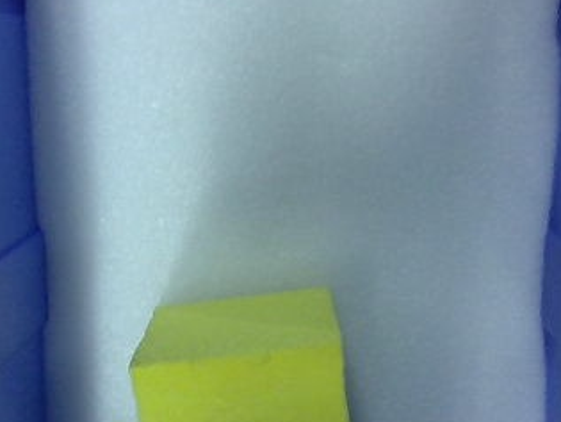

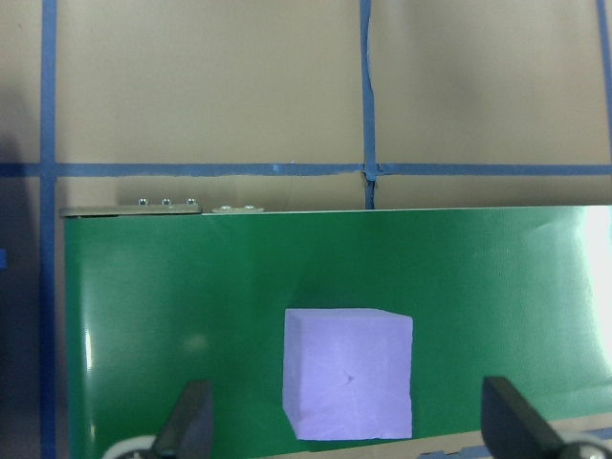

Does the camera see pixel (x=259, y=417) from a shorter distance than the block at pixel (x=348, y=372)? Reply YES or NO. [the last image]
NO
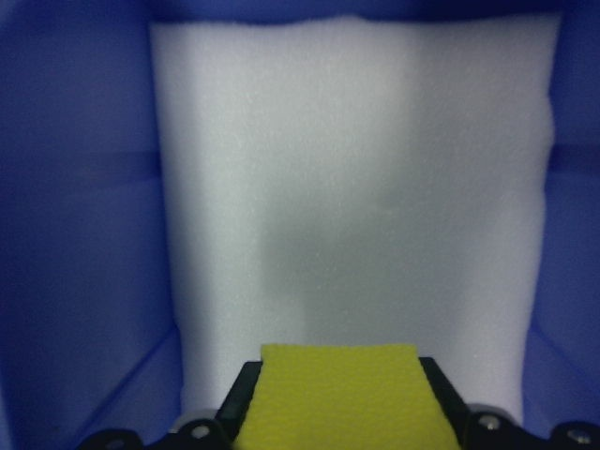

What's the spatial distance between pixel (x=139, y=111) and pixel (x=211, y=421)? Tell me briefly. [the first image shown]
The distance from pixel (x=139, y=111) to pixel (x=211, y=421) is 4.1 in.
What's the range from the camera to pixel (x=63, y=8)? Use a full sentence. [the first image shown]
Seen from the camera, pixel (x=63, y=8) lies at a depth of 10.4 in.
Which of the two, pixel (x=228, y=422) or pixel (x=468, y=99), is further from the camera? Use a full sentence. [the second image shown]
Looking at pixel (x=228, y=422) and pixel (x=468, y=99), the one further back is pixel (x=468, y=99).
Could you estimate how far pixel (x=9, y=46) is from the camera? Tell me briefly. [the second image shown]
From the lens, pixel (x=9, y=46) is about 12.6 in away.
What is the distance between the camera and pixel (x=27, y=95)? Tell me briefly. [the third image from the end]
The camera is separated from pixel (x=27, y=95) by 10.6 in.
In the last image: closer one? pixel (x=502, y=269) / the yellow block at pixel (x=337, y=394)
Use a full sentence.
Of pixel (x=502, y=269) and the yellow block at pixel (x=337, y=394), the lower depth value goes to the yellow block at pixel (x=337, y=394).
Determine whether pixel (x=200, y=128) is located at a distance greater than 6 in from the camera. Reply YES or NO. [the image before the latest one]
YES
